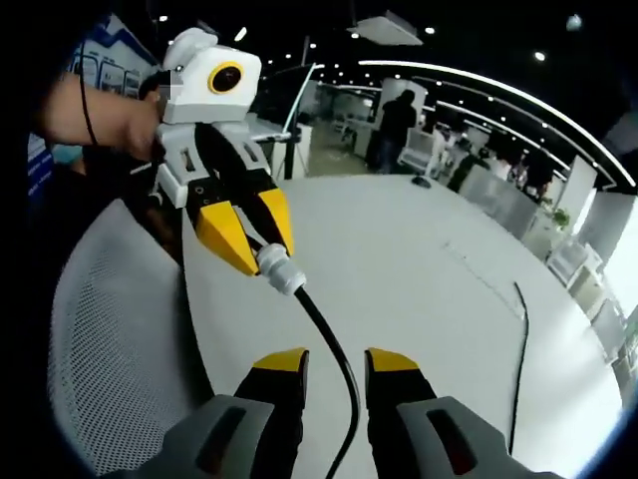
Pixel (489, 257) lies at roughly 51.5cm from the camera.
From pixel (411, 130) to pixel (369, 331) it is 288.9cm.
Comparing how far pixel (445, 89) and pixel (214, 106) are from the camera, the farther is pixel (445, 89).
